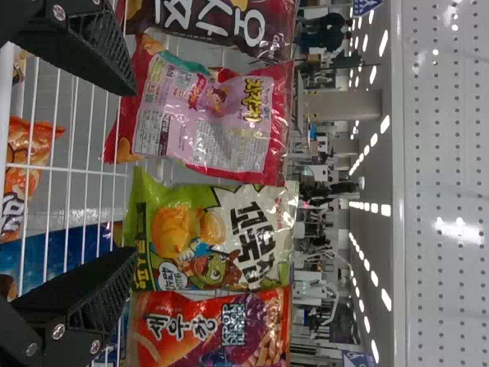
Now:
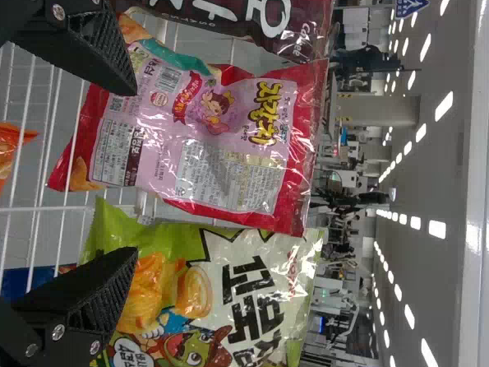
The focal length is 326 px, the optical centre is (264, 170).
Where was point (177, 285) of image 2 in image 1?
[199, 224]
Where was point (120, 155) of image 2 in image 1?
[154, 133]
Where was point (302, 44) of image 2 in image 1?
[275, 50]
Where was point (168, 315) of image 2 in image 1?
[196, 243]
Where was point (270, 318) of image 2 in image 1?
[266, 244]
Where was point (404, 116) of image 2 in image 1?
[369, 109]
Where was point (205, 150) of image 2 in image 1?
[212, 129]
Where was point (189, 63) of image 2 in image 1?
[194, 67]
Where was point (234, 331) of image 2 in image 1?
[242, 253]
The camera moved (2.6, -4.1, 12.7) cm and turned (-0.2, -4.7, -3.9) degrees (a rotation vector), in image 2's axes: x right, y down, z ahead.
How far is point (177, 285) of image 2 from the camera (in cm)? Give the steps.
In image 1: (199, 224)
Lens distortion: small
Corrected for the turn = (199, 224) rotated by (0.2, 4.7, 3.9) degrees = (223, 219)
Parallax in y = 219 − 285 = -66 px
Pixels from centre = 219 − 170 = 49 px
Depth = (focal length × move down − pixels from centre × move ahead) / parallax = (326 × (-4.1) − 49 × 12.7) / (-66) = (-1336.6 − 622.3) / (-66) = -1958.9 / (-66) = 29.7 cm
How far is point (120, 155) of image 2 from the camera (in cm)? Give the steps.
In image 1: (154, 133)
Lens distortion: small
Corrected for the turn = (154, 133) rotated by (0.2, 4.7, 3.9) degrees = (186, 126)
Parallax in x = 186 − 120 = 66 px
Pixels from centre = 186 − 264 = -78 px
Depth = (focal length × move right − pixels from centre × move ahead) / parallax = (326 × 2.6 − (-78) × 12.7) / 66 = (847.6 − (-990.6)) / 66 = 1838.2 / 66 = 27.9 cm
